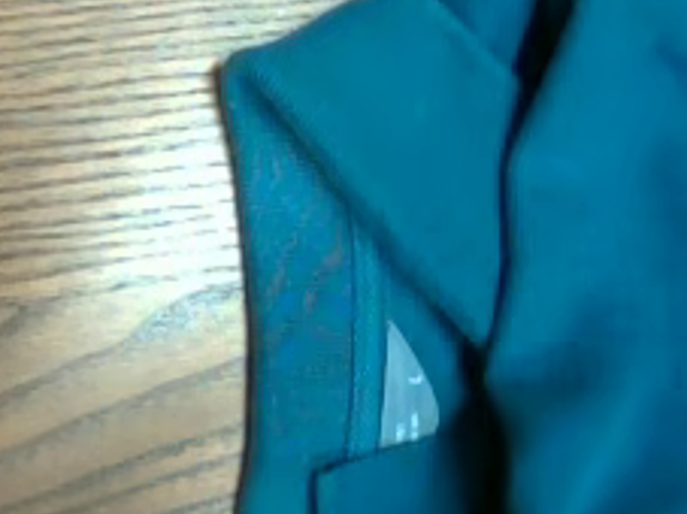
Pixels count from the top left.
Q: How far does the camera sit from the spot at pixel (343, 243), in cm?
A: 25.1 cm
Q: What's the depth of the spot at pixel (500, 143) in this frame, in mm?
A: 248 mm
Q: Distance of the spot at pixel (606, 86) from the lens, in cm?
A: 24.8 cm
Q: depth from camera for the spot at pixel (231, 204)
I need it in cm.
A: 25.3 cm
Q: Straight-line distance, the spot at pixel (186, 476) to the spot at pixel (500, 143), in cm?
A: 11.1 cm
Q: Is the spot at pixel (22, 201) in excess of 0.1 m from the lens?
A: yes
